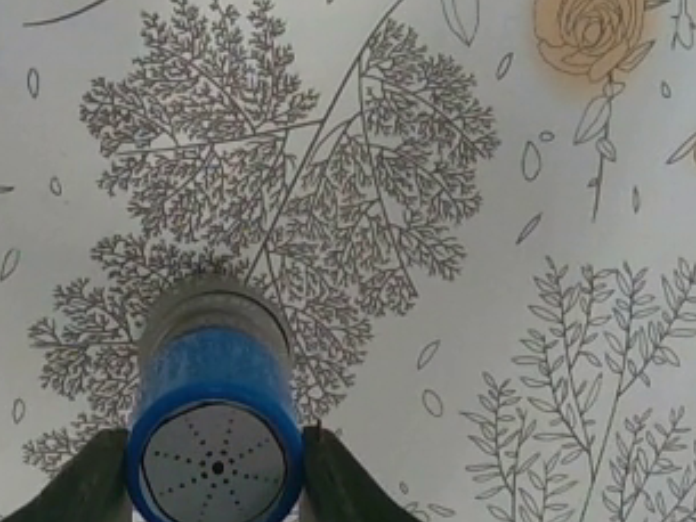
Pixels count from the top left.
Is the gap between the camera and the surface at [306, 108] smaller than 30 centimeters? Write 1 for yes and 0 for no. 1
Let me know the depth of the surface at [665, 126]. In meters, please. It's about 0.220 meters away.
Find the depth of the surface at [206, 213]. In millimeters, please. Around 194 millimeters.
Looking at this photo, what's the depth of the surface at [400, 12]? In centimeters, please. Somewhere near 19.9 centimeters.
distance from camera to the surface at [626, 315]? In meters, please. I'd say 0.225 meters.
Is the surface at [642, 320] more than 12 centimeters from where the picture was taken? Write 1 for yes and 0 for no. 1
